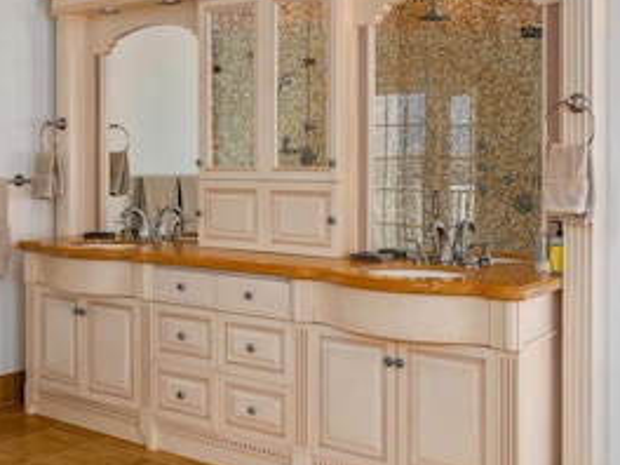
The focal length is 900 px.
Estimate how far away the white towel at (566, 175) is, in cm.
308.4
